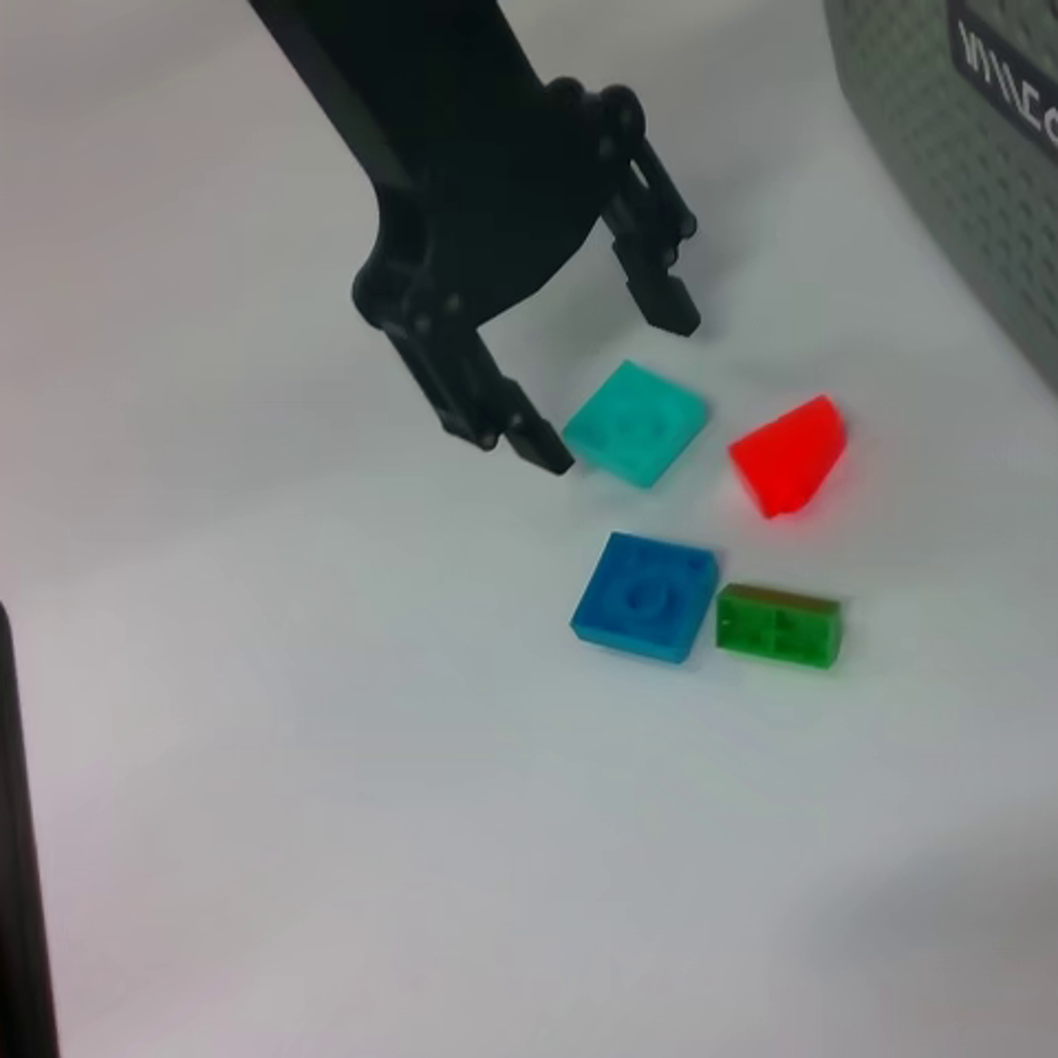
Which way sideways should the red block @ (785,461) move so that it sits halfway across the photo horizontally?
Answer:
Left
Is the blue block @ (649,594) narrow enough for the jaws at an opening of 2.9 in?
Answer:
Yep
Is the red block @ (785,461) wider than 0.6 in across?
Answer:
Yep
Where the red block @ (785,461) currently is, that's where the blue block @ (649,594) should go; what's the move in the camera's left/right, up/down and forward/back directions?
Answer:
Right: 1.5 in, up: 1.4 in, forward: 0.3 in
